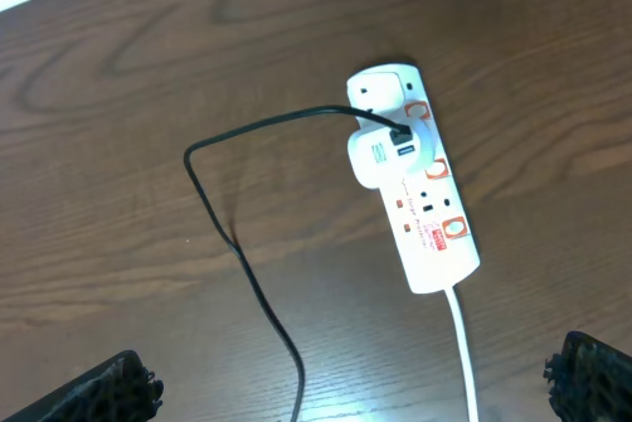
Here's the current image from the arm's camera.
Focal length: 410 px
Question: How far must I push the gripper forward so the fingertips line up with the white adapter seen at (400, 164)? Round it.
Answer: Approximately 25 centimetres.

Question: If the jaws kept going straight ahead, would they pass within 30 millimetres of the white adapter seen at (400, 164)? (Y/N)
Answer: N.

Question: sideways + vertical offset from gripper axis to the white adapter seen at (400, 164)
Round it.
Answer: 5 centimetres right, then 2 centimetres down.

